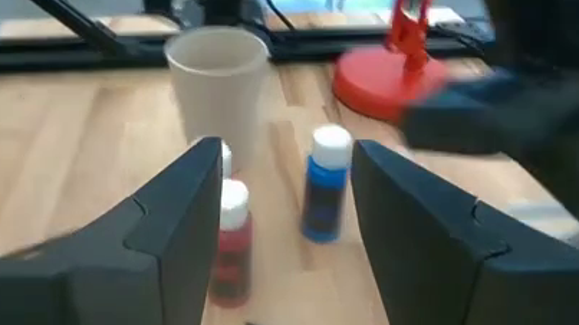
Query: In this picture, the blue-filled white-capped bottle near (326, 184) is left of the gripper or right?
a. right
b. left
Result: a
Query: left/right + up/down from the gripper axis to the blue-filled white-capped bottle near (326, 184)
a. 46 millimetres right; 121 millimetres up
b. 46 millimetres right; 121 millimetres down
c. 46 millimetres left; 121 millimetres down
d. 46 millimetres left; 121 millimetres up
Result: b
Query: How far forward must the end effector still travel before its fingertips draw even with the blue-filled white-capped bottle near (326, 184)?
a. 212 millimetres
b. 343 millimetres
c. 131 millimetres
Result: a
